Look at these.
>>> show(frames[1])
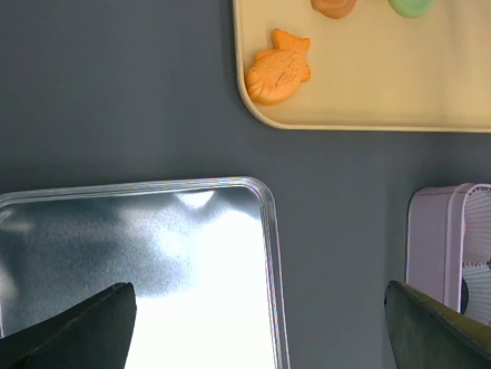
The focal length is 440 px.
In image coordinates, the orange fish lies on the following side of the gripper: right.
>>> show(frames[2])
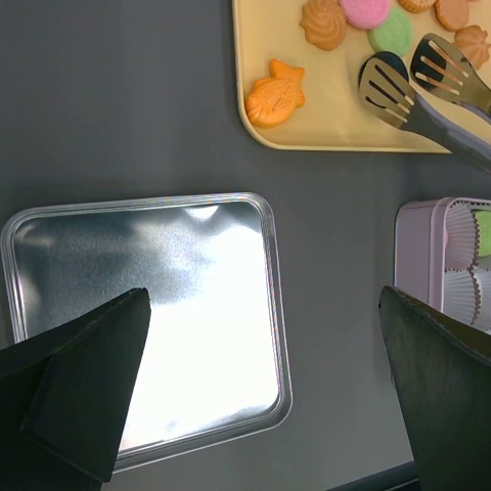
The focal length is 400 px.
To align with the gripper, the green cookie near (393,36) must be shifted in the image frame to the left.
